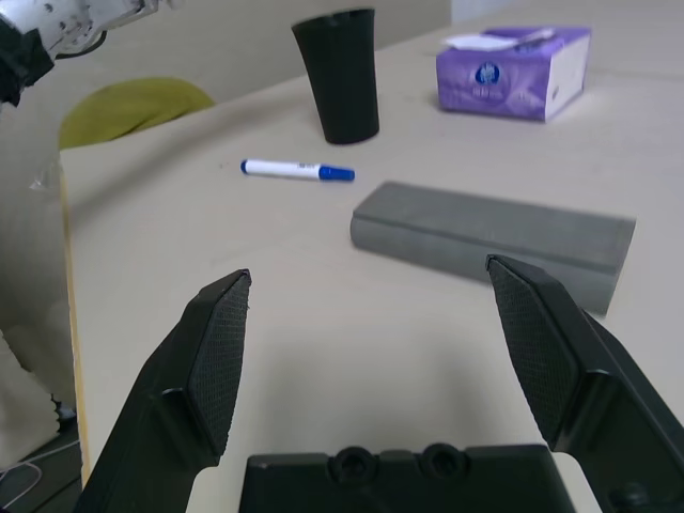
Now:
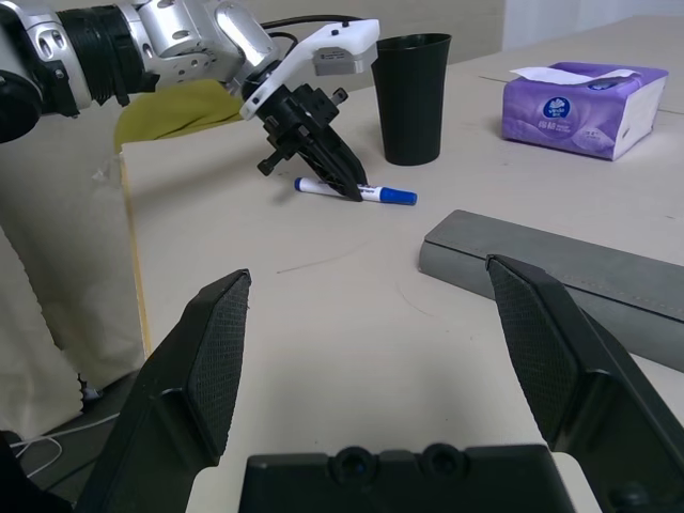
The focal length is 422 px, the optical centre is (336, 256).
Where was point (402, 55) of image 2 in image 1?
[328, 32]
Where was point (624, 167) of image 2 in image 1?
[557, 127]
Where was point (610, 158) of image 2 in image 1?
[543, 119]
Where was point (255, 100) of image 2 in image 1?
moved
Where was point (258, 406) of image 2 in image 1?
hidden
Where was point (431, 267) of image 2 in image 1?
[363, 240]
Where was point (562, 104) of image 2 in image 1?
[492, 70]
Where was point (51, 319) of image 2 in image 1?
[16, 341]
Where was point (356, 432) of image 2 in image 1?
[287, 411]
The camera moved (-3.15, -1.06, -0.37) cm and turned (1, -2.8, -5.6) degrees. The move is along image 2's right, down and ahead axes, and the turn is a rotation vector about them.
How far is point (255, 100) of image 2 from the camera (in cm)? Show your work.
Same point in image 1: it moved, so can't triangulate
Depth by eye: about 35.4 cm
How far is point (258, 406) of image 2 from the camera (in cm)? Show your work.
Same point in image 1: hidden, so can't triangulate
Depth by eye: about 22.8 cm
